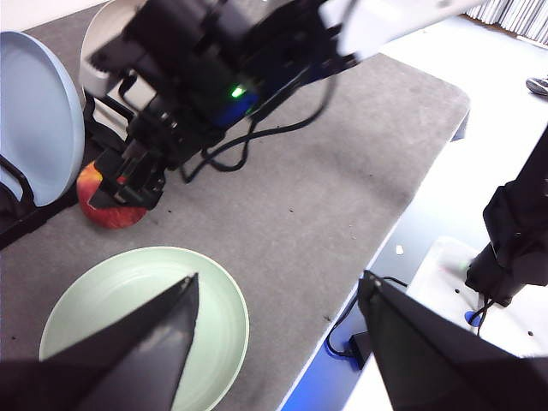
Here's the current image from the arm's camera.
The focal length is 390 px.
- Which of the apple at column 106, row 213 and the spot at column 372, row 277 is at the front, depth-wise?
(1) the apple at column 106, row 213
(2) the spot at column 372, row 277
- (2)
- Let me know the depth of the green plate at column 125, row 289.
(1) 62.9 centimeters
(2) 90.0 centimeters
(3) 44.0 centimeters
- (3)
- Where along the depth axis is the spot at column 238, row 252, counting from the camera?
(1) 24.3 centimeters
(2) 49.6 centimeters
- (2)
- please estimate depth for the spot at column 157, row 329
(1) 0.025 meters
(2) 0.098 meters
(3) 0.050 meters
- (2)
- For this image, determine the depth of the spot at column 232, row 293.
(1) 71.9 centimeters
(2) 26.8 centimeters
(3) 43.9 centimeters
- (3)
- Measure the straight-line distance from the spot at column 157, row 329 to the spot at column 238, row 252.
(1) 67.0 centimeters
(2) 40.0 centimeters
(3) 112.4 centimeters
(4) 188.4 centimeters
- (2)
